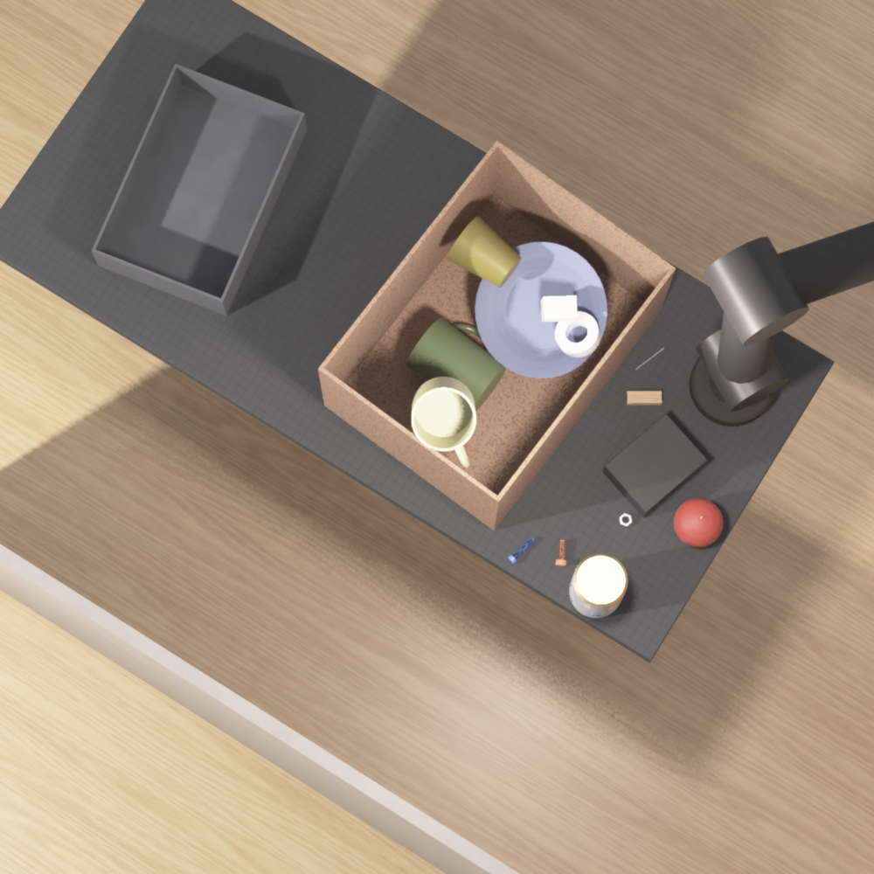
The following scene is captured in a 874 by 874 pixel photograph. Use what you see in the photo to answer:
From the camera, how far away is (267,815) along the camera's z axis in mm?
4099

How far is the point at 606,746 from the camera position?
4.125 meters

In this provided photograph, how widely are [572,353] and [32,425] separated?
1.155 meters

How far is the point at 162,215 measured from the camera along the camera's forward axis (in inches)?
143.41

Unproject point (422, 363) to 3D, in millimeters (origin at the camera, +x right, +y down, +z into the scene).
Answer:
(-20, -103, 3525)

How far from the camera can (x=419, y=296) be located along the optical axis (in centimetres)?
361.9

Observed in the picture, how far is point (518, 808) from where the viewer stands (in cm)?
410.3

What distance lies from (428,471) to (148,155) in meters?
0.630

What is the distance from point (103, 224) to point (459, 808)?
3.828ft

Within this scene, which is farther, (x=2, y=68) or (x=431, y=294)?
(x=2, y=68)

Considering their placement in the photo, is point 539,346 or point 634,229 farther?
point 634,229

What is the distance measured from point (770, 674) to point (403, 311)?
983 mm

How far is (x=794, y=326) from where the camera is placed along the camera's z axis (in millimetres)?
4275

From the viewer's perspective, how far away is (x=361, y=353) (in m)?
3.545

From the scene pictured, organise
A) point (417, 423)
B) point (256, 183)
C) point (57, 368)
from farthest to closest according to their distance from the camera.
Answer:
point (57, 368) > point (256, 183) > point (417, 423)

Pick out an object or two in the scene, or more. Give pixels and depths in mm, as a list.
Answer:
- mug (444,415): 3420 mm
- box (655,465): 3525 mm

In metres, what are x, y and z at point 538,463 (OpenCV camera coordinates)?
(0.140, 0.037, 3.487)

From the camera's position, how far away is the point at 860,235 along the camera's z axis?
3.058 meters
